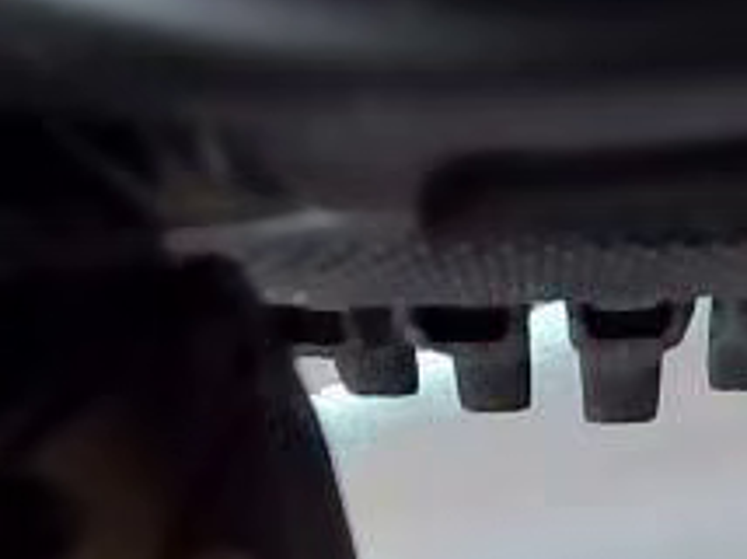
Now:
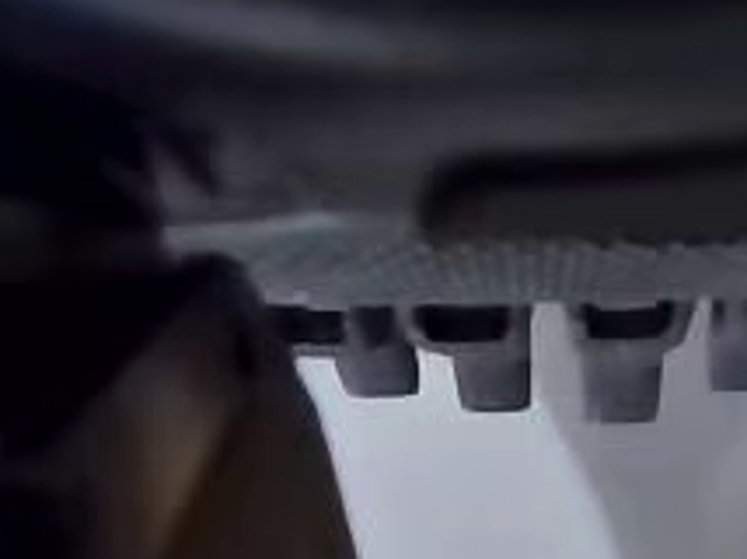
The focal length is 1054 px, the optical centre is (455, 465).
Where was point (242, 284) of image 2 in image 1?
on the gripper
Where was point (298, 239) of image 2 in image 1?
on the gripper
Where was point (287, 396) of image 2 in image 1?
on the gripper
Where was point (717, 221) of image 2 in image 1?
on the gripper
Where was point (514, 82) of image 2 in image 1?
on the gripper
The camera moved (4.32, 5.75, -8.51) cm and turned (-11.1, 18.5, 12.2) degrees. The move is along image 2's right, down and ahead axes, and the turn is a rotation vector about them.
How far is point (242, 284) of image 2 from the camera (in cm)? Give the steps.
Same point in image 1: it moves with the camera, so can't triangulate
Depth ~ 6.6 cm
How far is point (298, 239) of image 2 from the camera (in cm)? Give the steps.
Same point in image 1: it moves with the camera, so can't triangulate
Depth ~ 6.8 cm
